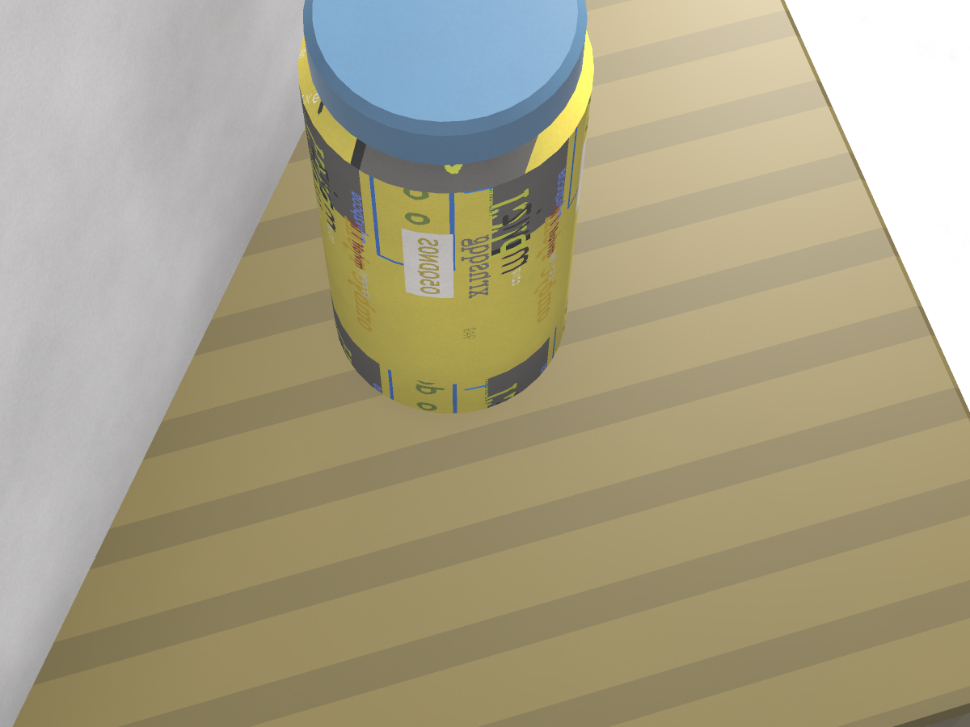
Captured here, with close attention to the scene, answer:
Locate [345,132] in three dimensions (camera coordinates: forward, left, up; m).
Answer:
(0.369, 0.029, 0.047)

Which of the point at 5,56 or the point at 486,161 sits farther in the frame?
the point at 486,161

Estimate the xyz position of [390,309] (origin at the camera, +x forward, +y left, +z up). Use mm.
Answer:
(423, 22, 13)

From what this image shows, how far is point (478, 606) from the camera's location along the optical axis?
45.6 centimetres

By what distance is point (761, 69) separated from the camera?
20.62 inches

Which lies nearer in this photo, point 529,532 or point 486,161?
point 486,161

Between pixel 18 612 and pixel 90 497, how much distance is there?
0.035 metres

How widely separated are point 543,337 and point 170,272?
0.094 meters

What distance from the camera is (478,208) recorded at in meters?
0.374

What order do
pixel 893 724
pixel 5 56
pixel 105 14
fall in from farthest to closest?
pixel 893 724, pixel 105 14, pixel 5 56

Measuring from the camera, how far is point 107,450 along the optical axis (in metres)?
0.442

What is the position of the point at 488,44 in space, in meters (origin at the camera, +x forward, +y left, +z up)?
(0.358, -0.001, 0.063)

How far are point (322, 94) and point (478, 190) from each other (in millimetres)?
37

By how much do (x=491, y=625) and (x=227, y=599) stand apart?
6.7 cm

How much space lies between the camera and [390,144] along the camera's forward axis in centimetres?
35.9

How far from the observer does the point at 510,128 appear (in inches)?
13.97

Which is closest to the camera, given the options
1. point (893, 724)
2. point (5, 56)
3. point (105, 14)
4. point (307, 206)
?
point (5, 56)

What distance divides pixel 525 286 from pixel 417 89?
0.077 m

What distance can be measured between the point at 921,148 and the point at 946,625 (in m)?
1.075

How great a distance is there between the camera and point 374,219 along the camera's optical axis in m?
0.385

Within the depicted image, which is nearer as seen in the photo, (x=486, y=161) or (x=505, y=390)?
(x=486, y=161)

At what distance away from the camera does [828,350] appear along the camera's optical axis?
0.486 meters

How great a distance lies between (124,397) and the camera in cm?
44.1
